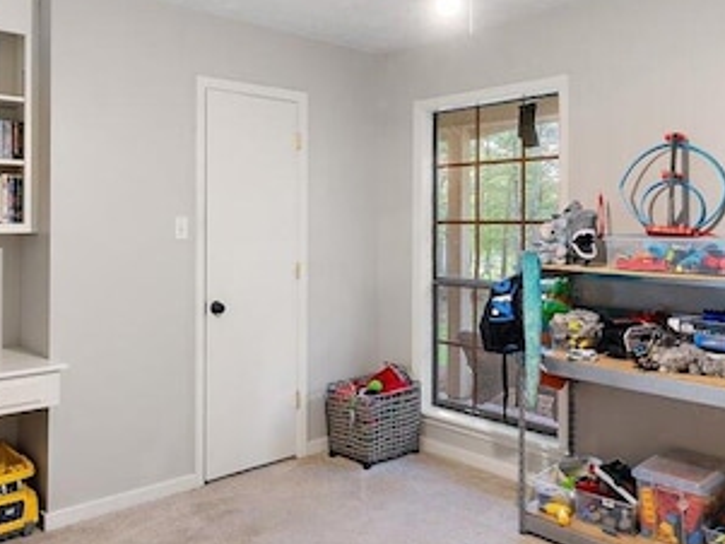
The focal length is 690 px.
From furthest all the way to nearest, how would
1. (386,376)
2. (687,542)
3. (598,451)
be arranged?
(386,376) > (598,451) > (687,542)

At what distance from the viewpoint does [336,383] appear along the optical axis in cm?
421

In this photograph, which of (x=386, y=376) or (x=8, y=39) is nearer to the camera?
(x=8, y=39)

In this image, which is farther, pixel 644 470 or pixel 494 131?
pixel 494 131

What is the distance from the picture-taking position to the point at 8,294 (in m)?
3.25

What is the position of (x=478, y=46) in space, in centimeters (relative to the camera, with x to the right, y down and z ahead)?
(63, -126, 383)

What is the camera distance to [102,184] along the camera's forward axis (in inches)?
124

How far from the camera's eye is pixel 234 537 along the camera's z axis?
306 centimetres

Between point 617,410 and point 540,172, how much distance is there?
1249mm

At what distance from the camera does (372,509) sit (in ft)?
11.2

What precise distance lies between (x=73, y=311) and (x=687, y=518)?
267 centimetres

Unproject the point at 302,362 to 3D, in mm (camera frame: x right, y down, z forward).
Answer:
(-366, 515, 4088)

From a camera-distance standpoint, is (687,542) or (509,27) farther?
(509,27)

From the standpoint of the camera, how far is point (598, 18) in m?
3.33

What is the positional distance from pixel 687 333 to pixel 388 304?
1936 millimetres

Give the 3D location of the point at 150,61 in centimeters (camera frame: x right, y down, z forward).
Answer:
(-105, -104, 328)

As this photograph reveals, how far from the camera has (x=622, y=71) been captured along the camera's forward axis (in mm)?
3280

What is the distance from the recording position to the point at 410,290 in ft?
14.0

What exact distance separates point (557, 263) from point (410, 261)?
1.21 metres

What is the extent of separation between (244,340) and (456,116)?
1809 mm

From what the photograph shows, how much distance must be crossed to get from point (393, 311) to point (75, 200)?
207 centimetres

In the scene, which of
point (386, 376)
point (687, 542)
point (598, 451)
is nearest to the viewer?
point (687, 542)

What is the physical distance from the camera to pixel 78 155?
3063 millimetres
